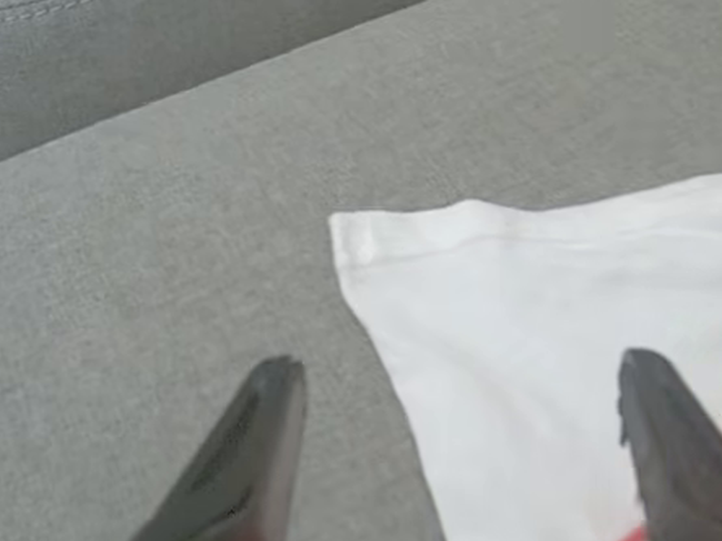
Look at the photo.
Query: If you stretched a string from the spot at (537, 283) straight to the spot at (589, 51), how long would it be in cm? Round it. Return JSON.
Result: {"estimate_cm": 11}
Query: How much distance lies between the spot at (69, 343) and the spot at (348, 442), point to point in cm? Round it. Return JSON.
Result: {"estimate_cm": 9}
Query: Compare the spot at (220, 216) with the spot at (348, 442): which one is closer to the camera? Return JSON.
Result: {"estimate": "spot at (348, 442)"}
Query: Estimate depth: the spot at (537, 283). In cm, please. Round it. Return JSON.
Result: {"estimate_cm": 23}
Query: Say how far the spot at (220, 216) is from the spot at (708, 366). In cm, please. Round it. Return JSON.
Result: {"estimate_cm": 15}
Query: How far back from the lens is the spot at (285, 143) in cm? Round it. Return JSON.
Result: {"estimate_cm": 27}
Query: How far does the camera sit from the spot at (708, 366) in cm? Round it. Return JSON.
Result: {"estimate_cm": 20}
